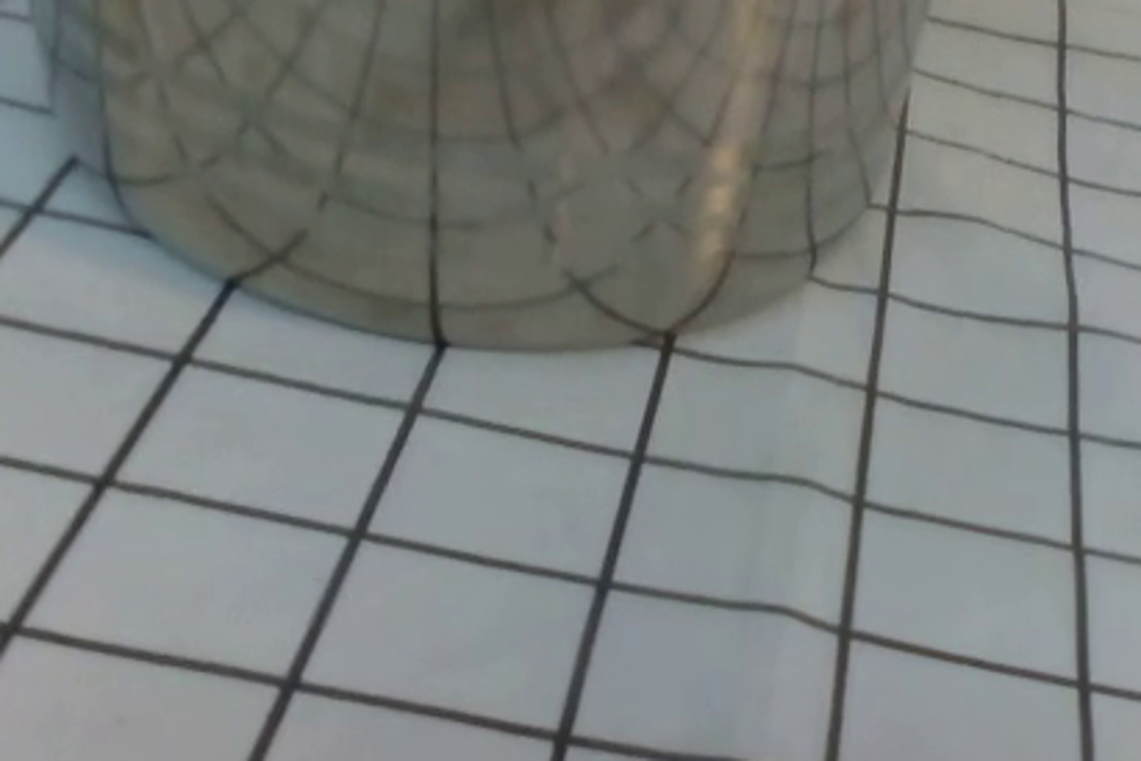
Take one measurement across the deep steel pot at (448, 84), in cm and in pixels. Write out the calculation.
Real size ≈ 19.5 cm
Edge pixels: (51, 87), (906, 87)
Size in pixels = 906 − 51 = 855 px
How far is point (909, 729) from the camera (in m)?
0.320
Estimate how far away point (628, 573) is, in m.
0.337
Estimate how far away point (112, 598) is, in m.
0.309
